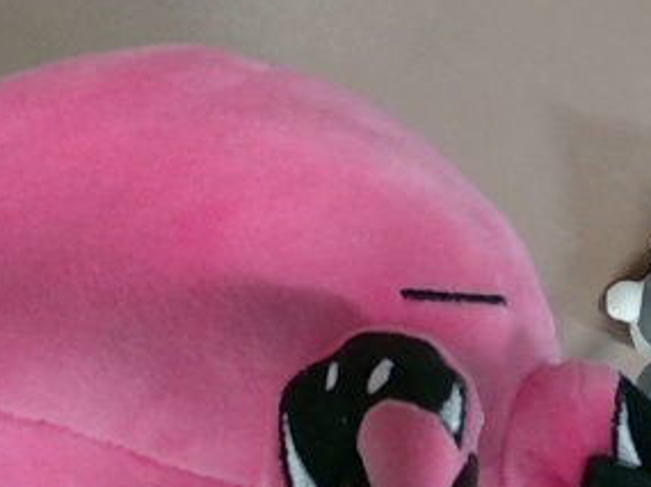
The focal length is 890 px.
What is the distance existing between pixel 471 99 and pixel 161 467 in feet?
1.68

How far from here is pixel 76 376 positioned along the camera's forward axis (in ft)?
0.57

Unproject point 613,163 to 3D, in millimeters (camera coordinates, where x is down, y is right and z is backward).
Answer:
(-69, 251, -744)

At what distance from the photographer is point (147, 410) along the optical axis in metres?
0.17

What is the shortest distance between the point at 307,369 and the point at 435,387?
0.02 m

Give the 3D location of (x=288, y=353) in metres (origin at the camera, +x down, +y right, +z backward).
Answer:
(0.021, -0.006, -0.175)

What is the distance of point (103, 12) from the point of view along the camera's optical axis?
0.50m

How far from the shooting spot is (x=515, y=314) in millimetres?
193

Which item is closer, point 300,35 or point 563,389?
point 563,389

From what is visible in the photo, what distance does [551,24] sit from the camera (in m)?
0.65

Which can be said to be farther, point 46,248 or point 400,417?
point 46,248

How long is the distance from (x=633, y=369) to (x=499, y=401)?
0.75 meters

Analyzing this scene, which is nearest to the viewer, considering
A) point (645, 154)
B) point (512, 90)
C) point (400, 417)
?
point (400, 417)

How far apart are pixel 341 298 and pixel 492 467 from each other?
0.05 metres

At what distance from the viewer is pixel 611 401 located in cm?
18.4

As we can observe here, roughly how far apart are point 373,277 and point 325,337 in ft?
0.05

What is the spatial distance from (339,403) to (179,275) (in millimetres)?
44

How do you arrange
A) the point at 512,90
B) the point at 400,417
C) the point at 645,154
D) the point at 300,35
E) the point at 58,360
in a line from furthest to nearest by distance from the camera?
1. the point at 645,154
2. the point at 512,90
3. the point at 300,35
4. the point at 58,360
5. the point at 400,417

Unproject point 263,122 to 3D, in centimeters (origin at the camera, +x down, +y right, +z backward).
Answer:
(-2.5, -1.2, -18.7)

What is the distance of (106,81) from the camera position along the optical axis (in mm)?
190

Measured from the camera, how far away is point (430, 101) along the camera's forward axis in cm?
62.8

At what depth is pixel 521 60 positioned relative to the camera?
0.65 metres

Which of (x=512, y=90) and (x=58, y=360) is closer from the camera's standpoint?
(x=58, y=360)
